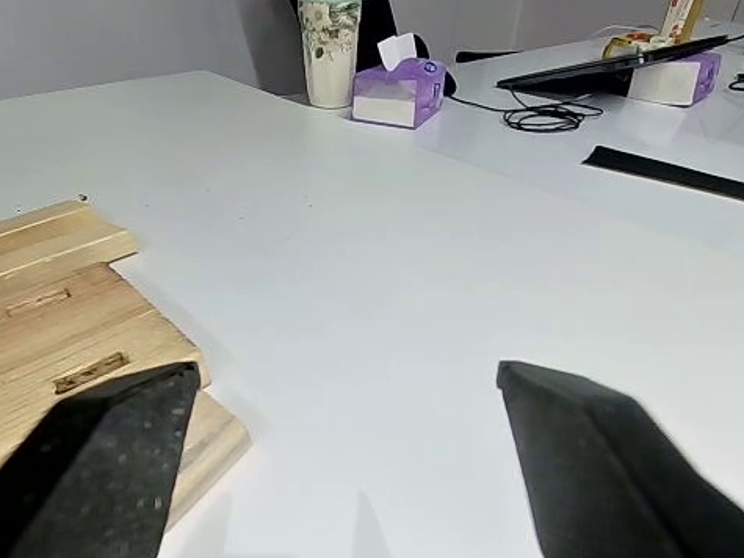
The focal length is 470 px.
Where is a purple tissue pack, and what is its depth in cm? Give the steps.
Location: (403, 96)
Opposite edges: (354, 86), (442, 96)
Size in pixels = √((442 − 354)² + (96 − 86)²) = 89 px
True size ≈ 12.6 cm
Distance = focal length × true size / size in pixels = 470 × 12.6 / 89 = 66.5 cm
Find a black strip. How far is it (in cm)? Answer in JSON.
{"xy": [610, 159], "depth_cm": 55.6}
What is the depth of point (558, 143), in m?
0.61
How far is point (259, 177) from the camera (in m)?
0.51
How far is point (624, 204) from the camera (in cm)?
46.5
